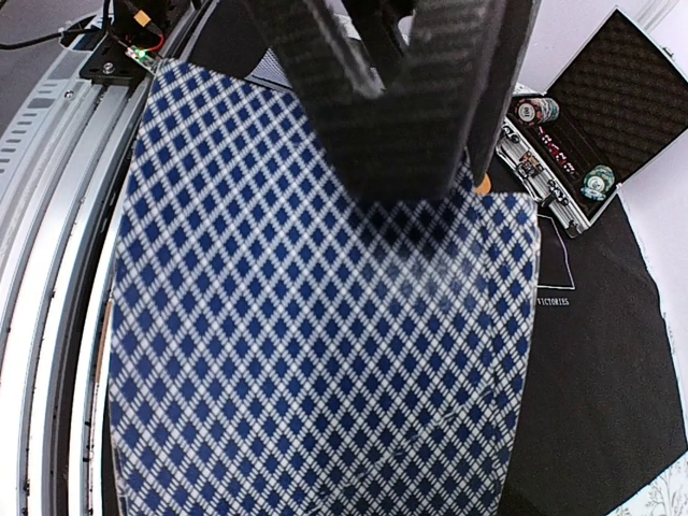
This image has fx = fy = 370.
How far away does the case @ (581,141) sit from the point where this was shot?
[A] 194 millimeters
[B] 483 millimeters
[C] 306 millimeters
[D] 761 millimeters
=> B
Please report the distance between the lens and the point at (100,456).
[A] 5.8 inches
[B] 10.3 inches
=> A
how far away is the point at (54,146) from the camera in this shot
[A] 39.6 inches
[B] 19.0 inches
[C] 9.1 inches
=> C
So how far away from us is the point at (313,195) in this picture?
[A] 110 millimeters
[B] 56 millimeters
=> B
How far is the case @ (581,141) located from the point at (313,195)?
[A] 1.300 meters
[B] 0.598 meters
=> B
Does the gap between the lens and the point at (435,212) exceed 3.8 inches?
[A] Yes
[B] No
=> B
